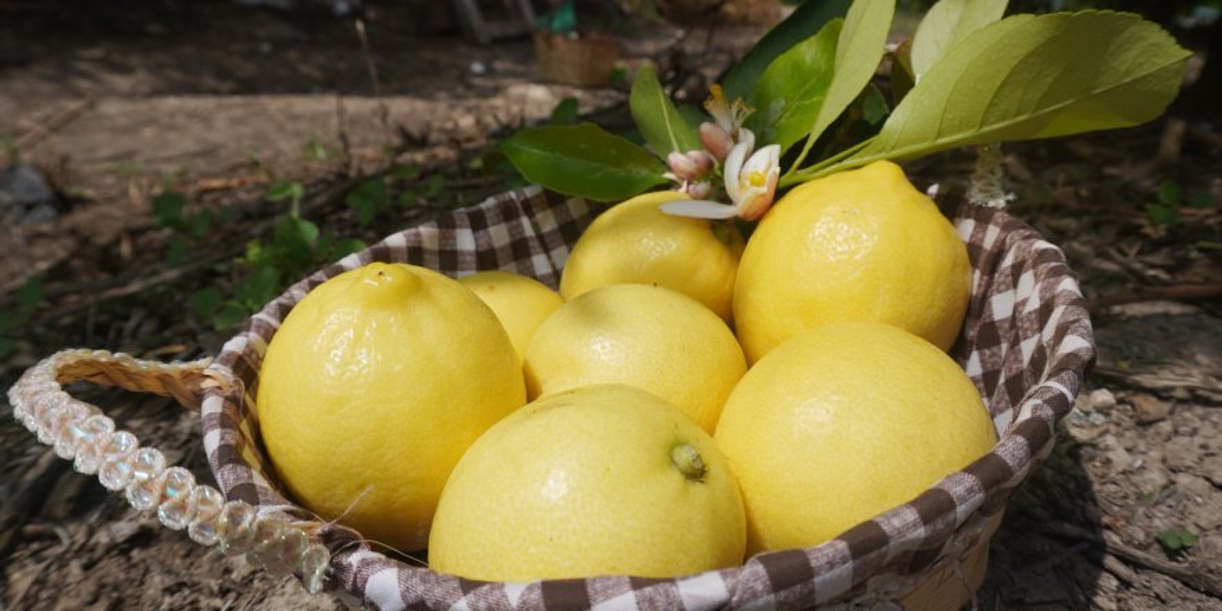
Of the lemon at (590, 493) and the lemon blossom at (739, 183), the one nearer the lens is the lemon.
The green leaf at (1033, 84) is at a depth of 0.265 meters.
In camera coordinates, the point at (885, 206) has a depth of 0.266 meters.
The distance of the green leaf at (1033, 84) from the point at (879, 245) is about 0.057 meters.
